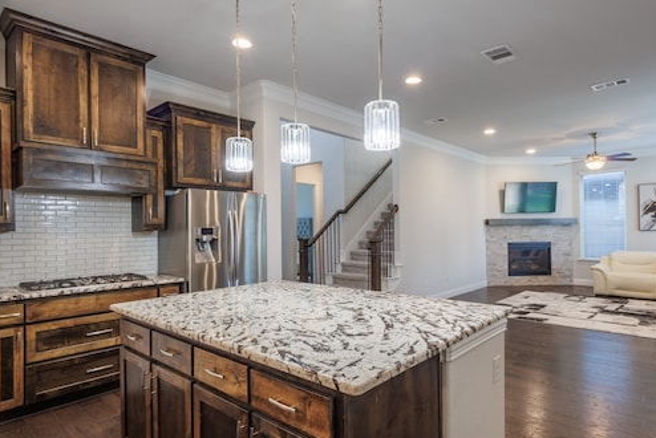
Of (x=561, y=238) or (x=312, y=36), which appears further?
(x=561, y=238)

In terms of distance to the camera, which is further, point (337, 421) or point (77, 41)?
point (77, 41)

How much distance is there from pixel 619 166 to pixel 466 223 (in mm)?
3431

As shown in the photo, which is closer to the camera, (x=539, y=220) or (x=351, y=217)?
(x=351, y=217)

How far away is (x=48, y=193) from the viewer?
11.4 feet

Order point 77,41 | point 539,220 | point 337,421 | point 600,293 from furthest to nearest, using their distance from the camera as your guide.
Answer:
1. point 539,220
2. point 600,293
3. point 77,41
4. point 337,421

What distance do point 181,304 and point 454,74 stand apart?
11.2 ft

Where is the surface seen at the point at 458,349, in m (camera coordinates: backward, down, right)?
(-1.60, 0.54, 0.54)

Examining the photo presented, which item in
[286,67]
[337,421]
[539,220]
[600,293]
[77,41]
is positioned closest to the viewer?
[337,421]

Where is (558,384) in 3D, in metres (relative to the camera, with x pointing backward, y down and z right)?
(-3.27, 1.41, 1.97)

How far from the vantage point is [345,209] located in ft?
23.3

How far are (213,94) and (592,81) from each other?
4.16 meters

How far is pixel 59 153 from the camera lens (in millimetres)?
3084

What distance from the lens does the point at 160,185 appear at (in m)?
3.78

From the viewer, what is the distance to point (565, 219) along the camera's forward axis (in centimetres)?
860

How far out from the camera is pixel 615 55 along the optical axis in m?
3.58

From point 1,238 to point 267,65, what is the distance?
2638mm

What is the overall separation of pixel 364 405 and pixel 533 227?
28.9 feet

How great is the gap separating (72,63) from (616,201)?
9537 millimetres

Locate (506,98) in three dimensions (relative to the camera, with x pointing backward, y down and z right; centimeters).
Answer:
(-479, -146, 218)

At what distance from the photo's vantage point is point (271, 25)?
3.11 m

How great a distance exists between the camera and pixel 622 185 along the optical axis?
26.6 ft

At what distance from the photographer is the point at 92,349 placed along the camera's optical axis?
10.4 feet
